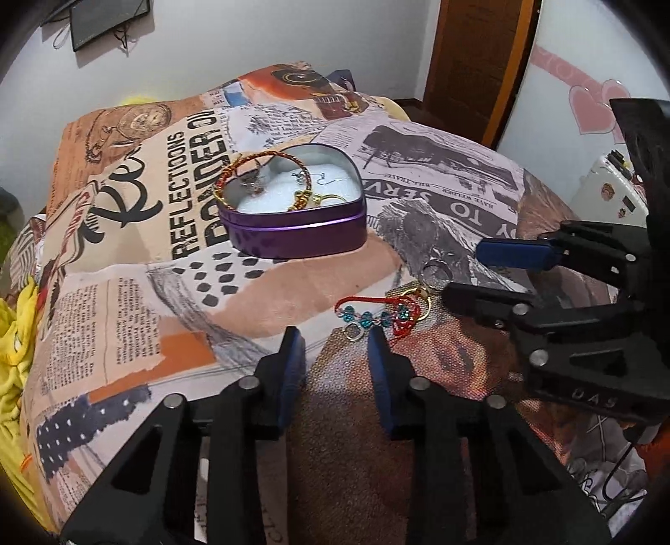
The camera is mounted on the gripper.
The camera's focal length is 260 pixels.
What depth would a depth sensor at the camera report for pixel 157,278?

about 0.141 m

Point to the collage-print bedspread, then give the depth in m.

167,293, 0.134 m

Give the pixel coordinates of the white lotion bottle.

no white lotion bottle visible

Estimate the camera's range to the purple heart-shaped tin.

about 0.146 m

